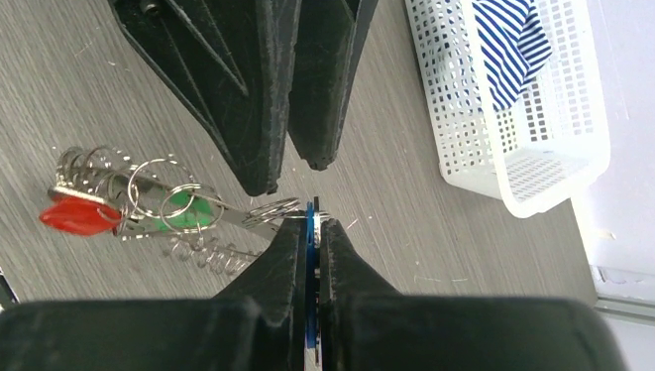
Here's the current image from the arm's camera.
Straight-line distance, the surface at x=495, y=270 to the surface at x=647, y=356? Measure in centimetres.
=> 29.9 cm
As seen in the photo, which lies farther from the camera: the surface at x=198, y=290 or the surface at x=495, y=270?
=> the surface at x=495, y=270
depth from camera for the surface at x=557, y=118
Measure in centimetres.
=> 59.1 cm
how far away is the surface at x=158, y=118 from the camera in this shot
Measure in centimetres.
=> 32.6 cm
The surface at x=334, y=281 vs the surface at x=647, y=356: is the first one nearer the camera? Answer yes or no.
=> yes
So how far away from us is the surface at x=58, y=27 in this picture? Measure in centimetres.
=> 28.8 cm
